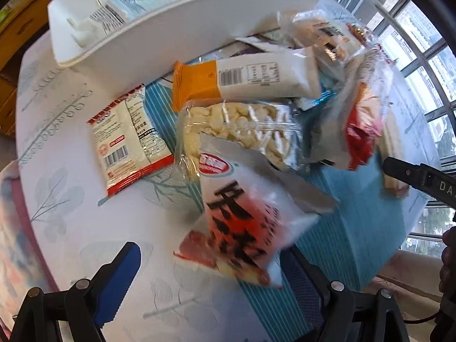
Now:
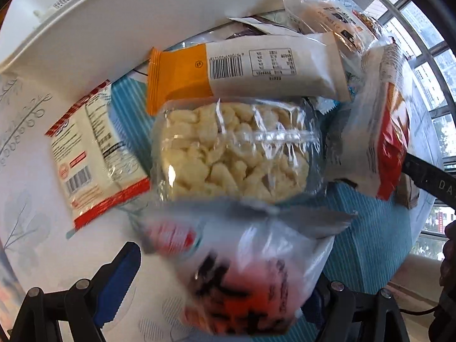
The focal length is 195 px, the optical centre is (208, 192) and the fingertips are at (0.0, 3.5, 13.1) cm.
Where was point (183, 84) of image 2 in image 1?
[199, 89]
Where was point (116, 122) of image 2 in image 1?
[148, 115]
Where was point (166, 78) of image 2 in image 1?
[186, 84]
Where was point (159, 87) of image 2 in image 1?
[181, 91]
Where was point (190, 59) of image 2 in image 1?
[205, 72]
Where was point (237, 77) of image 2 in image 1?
[238, 84]
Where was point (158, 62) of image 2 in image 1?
[180, 73]
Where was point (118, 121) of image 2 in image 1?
[149, 114]
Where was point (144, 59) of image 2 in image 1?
[170, 70]
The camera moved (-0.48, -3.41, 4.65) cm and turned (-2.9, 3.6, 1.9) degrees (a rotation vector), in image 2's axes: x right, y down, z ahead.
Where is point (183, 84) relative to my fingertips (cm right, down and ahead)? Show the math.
Same point in image 1: (199, 89)
Lens distortion: too large to triangulate
Depth ~ 12.4 cm
Right of the camera ~ -1.8 cm
Down from the camera ~ -7.8 cm
From the fingertips = (right, down, depth) - fingertips = (-1.8, -7.8, 12.4) - (0.0, 3.5, 13.1) = (-1.8, -11.3, -0.7) cm
Would closing now pinch that exact spot? no
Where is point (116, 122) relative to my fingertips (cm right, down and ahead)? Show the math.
Same point in image 1: (148, 115)
Lens distortion: large, but it has little effect on this depth
Without the rotation = (148, 115) rotated by (2.9, -3.6, -1.9) degrees = (130, 104)
Parallax in y = 104 - 122 = -18 px
Pixels from centre = 104 - 192 = -88 px
Depth = (focal length * move down - pixels from centre * move ahead) / parallax = (195 * (-3.41) - (-88) * 4.65) / (-18) = (-664.95 - (-409.2)) / (-18) = -255.75 / (-18) = 14.2 cm
Right of the camera ~ -7.6 cm
Down from the camera ~ -5.8 cm
From the fingertips = (right, down, depth) - fingertips = (-7.6, -5.8, 14.2) - (0.0, 3.5, 13.1) = (-7.6, -9.3, 1.1) cm
Would closing now pinch that exact spot? no
